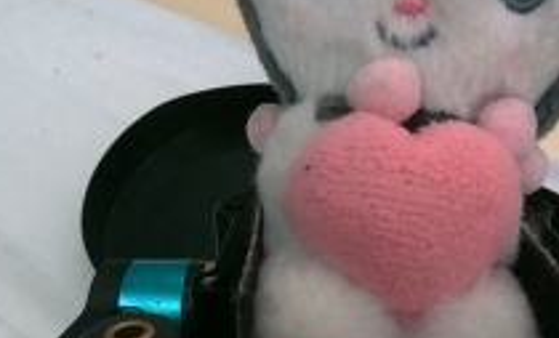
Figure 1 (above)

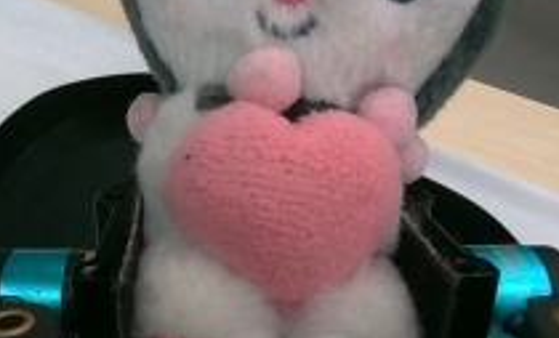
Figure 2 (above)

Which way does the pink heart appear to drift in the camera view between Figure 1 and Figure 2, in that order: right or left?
Left.
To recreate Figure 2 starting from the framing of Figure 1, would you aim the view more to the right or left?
Right.
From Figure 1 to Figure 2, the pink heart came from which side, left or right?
Right.
